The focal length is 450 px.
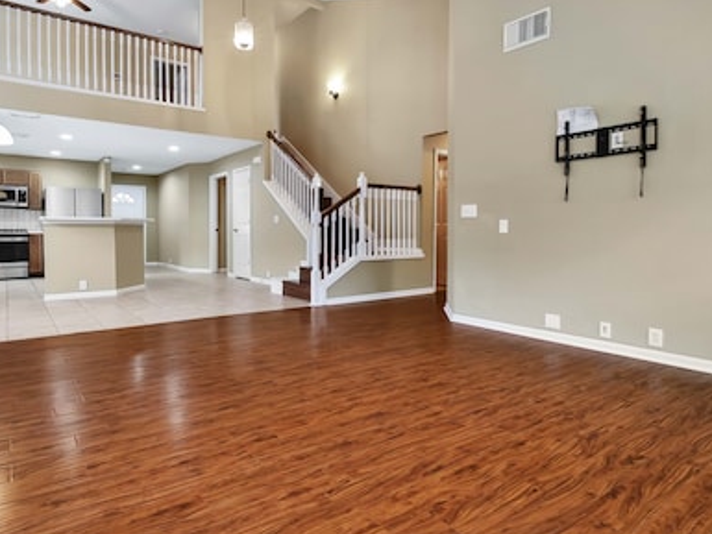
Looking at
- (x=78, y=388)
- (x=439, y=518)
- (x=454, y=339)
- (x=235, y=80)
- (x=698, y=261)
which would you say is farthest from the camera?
(x=235, y=80)

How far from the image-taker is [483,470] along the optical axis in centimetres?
197

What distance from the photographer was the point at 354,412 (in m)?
2.54

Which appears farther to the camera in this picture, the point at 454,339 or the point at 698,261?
the point at 454,339

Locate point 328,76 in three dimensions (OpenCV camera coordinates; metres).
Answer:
(-0.55, -3.60, 8.24)

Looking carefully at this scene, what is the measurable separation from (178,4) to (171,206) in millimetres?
4802

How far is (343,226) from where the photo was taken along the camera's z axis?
6.33 meters

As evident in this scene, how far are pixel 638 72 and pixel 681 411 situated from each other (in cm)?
249

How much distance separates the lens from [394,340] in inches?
165

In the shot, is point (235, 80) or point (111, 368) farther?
point (235, 80)

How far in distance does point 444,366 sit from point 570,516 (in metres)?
1.76

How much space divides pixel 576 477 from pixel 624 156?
2727 mm

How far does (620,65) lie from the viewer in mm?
3603

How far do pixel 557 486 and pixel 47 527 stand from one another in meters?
1.85

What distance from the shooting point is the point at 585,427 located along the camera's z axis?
2.41m

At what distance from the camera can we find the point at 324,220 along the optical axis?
6103mm

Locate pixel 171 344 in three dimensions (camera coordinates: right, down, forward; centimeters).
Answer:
(-163, 66, 390)

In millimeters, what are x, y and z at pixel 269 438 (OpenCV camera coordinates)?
(-428, 820, 2207)

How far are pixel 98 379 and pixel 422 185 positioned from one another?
5455 mm

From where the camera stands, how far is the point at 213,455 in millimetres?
2041

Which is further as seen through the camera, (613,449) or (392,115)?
(392,115)

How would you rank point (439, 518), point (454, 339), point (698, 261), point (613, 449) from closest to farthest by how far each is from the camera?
point (439, 518) < point (613, 449) < point (698, 261) < point (454, 339)

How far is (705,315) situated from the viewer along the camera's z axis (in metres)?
3.35
